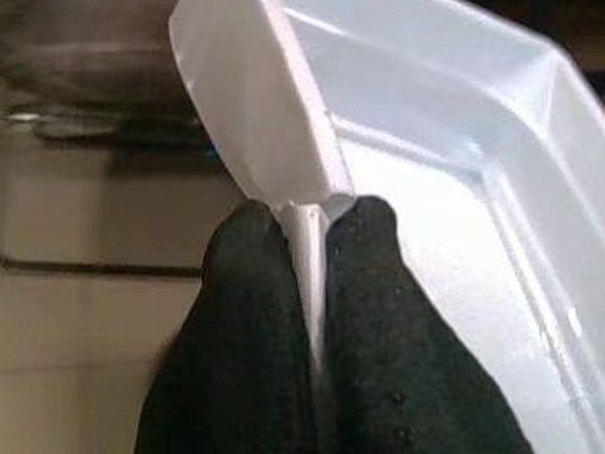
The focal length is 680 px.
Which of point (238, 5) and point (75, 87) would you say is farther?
point (75, 87)

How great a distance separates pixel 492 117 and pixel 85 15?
889 millimetres

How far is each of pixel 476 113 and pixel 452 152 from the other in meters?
0.01

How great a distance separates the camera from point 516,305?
17.7cm

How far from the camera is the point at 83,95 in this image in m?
0.91

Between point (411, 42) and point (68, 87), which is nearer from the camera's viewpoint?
point (411, 42)

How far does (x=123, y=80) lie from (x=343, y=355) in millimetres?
899

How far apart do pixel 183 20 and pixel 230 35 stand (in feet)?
0.10

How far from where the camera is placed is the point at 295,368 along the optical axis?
0.06 meters

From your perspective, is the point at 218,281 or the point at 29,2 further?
the point at 29,2

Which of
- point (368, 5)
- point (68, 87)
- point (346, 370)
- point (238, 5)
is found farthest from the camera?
point (68, 87)

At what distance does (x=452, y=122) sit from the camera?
192mm

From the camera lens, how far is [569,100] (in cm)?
19.1

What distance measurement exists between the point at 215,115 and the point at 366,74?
0.196ft

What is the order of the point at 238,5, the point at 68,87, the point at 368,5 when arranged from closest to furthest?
the point at 238,5
the point at 368,5
the point at 68,87

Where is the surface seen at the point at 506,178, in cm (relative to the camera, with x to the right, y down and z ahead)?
(5.8, -1.4, 19.8)

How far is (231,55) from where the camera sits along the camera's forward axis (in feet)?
0.40

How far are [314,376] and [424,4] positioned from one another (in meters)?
0.12

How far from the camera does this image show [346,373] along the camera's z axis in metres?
0.07

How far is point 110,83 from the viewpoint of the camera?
0.90 m

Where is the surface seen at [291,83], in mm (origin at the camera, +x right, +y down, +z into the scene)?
(-2, -21, 99)

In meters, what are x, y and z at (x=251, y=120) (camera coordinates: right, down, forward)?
(-0.009, -0.018, 0.110)

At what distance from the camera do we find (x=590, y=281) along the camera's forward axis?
176mm
